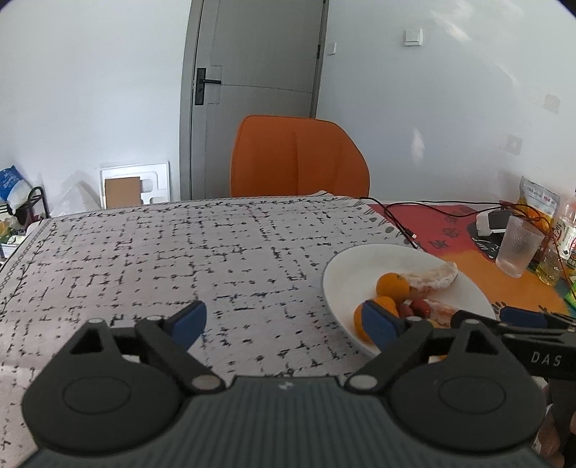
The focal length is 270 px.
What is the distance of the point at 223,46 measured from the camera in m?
1.244

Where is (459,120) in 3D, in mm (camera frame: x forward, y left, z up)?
(715, -606, 417)

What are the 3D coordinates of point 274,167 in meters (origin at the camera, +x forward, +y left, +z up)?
(0.749, 0.030, 0.210)

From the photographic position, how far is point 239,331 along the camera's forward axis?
0.235 m

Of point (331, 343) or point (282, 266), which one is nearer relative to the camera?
point (331, 343)

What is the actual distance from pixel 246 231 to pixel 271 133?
0.454m

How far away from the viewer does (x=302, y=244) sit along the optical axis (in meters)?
0.381

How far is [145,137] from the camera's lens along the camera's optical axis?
1355 millimetres

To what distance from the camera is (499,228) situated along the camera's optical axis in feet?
1.624

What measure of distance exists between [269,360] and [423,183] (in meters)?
0.963

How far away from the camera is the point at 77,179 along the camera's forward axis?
1282mm

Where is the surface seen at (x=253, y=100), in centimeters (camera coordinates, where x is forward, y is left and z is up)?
(148.2, 19.8, 86.3)

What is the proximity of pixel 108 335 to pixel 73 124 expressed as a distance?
1763mm

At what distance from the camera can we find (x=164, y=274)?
284 mm

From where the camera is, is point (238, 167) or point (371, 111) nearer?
point (238, 167)

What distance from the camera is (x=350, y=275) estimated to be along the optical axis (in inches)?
11.43

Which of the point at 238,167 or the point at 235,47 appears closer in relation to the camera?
the point at 238,167

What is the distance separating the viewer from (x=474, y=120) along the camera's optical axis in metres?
0.659

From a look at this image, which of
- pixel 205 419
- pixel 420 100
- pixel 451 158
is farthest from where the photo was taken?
pixel 420 100

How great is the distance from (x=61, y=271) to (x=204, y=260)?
0.665 feet

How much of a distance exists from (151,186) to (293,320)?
1550mm

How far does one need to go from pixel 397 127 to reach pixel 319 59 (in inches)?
34.38

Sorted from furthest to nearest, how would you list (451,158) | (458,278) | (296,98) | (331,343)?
(296,98), (451,158), (458,278), (331,343)
